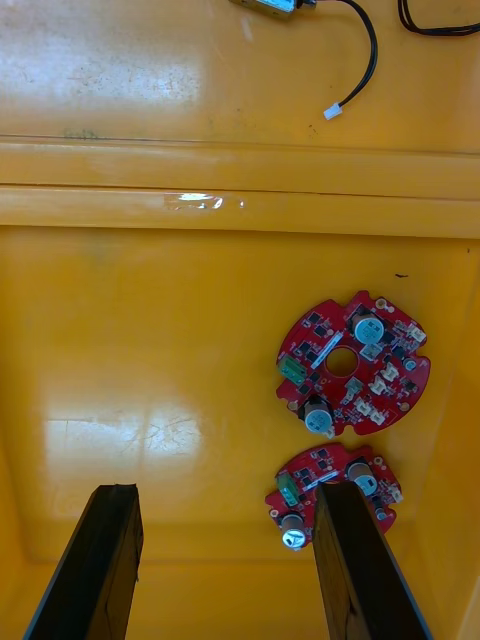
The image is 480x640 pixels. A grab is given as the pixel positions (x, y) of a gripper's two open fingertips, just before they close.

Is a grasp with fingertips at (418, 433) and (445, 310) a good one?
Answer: No

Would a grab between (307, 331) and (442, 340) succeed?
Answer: Yes

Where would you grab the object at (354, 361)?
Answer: [[281, 346], [361, 437]]

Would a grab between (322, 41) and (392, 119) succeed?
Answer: Yes

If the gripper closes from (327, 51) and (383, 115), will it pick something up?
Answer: Yes

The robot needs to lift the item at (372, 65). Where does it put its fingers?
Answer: [[334, 69], [378, 103]]

